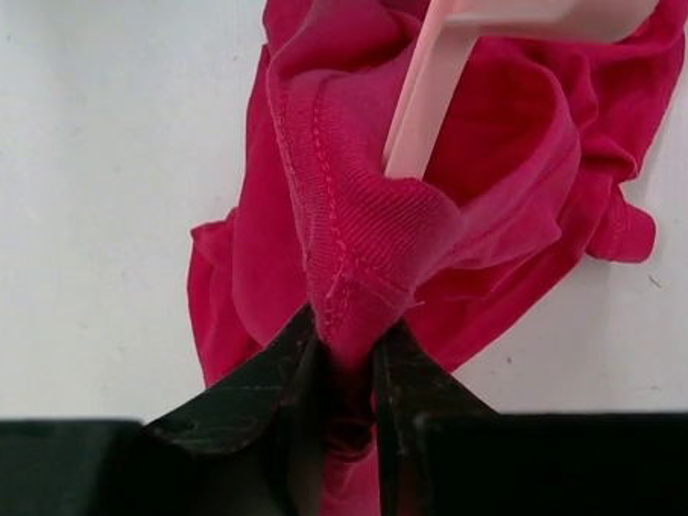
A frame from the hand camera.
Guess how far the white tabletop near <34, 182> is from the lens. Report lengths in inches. It's about 15.9 inches away.
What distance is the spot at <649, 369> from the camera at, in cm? About 29.0 centimetres from the camera.
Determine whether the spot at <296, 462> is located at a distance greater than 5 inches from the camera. no
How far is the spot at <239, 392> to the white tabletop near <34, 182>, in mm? Roughly 372 millimetres in a straight line.
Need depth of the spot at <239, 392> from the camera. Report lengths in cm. The camera is 9.0 centimetres from the spot at <239, 392>.
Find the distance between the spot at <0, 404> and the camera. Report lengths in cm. The spot at <0, 404> sits about 44.6 centimetres away.
